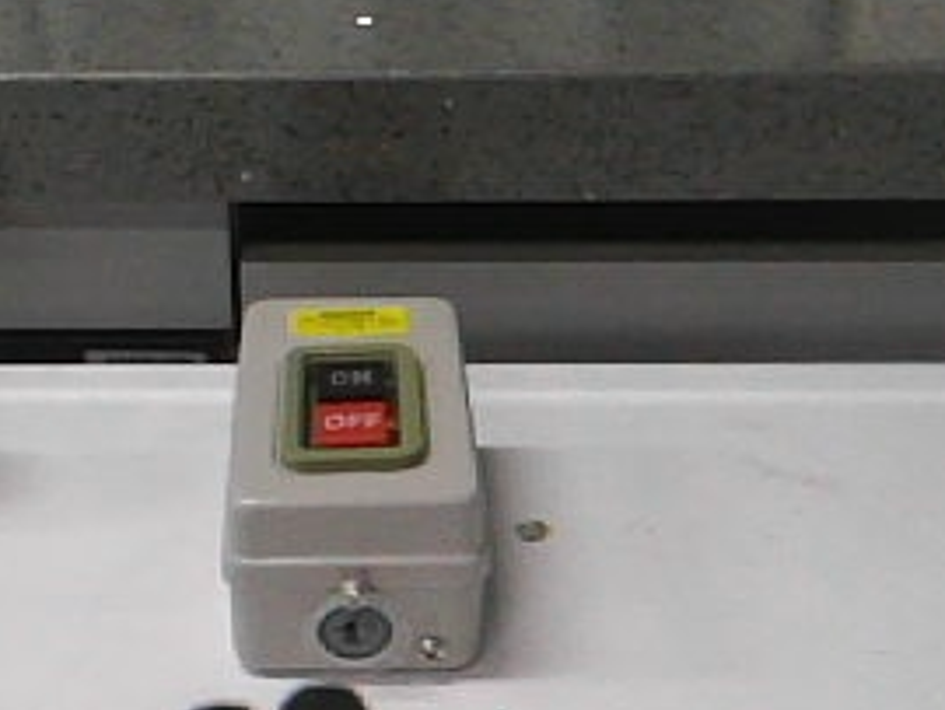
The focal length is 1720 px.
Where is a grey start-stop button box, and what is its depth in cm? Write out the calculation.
Location: (358, 501)
Opposite edges: (230, 489), (482, 482)
Size in the image = √((482 − 230)² + (489 − 482)²) = 252 px
Real size ≈ 5.5 cm
Depth = focal length × real size / size in the image = 1720 × 5.5 / 252 = 37.5 cm
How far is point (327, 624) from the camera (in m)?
0.385
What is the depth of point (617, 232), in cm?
51.8
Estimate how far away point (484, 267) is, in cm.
51.7
